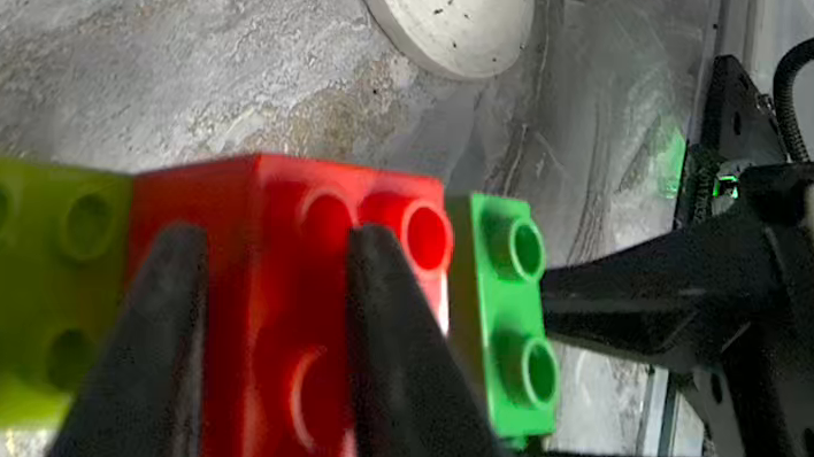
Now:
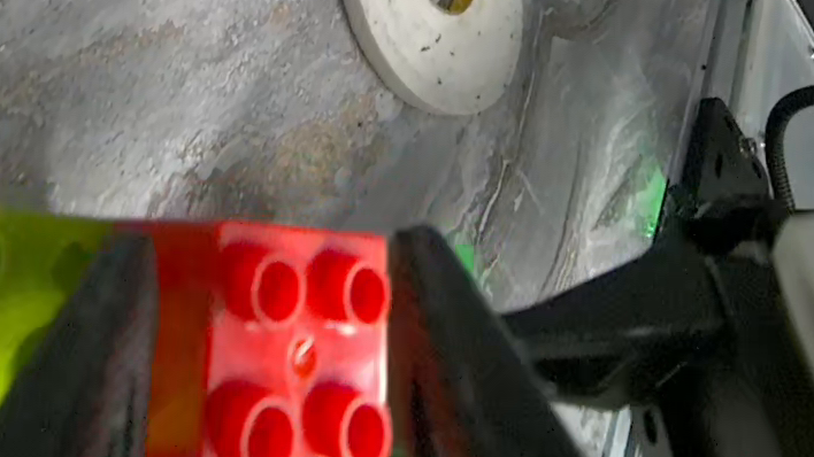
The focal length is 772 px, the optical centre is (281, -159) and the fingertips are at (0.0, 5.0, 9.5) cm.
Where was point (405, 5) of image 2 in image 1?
out of view
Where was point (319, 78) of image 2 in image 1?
[330, 45]
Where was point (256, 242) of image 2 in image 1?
[299, 178]
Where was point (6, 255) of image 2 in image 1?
[17, 205]
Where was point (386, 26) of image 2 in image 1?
out of view
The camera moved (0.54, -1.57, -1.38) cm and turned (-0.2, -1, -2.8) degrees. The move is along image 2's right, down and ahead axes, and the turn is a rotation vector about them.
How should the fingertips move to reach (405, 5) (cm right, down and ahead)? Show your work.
Match in image 1: out of view, so can't triangulate
Depth ≈ 33.3 cm
Right of the camera ≈ 5.3 cm
Down from the camera ≈ 6.6 cm
Offset = (right, down, depth) - fingertips = (5.3, 6.6, 33.3) - (0.0, 5.0, 9.5) = (5.3, 1.6, 23.8) cm
Between the fingers? no
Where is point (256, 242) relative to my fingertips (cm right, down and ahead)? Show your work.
Match in image 1: (299, 178)
Lens distortion: small
Corrected for the turn = (299, 178) rotated by (0.2, 1, 2.8) degrees = (296, 176)
Disparity in y = 176 - 242 = -66 px
Pixels from centre = 176 - (-159) = 335 px
Depth = (focal length · move down - pixels from centre · move ahead) / disparity = (772 · (-1.57) - 335 · (-1.38)) / (-66) = (-1212.04 - (-462.3)) / (-66) = -749.74 / (-66) = 11.4 cm
Right of the camera ≈ -0.4 cm
Down from the camera ≈ 5.5 cm
Offset = (right, down, depth) - fingertips = (-0.4, 5.5, 11.4) - (0.0, 5.0, 9.5) = (-0.4, 0.5, 1.9) cm
Between the fingers? maybe
